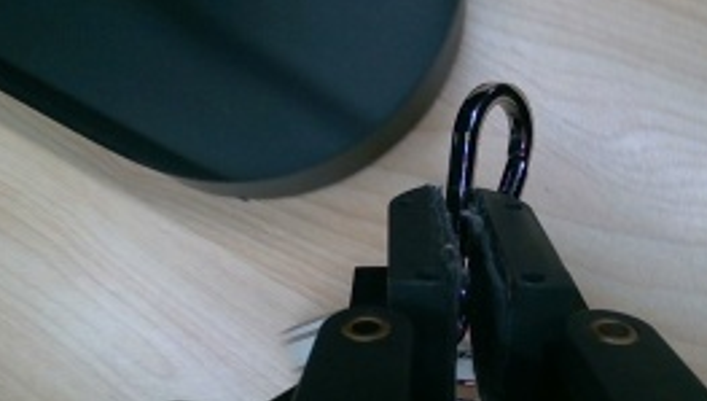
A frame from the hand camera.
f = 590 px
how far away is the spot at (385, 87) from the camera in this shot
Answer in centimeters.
21.8
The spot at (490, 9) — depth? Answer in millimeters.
214
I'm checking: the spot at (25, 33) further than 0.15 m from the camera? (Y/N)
Y
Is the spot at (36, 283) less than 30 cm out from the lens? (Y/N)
Y
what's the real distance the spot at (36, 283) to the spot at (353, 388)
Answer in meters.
0.208
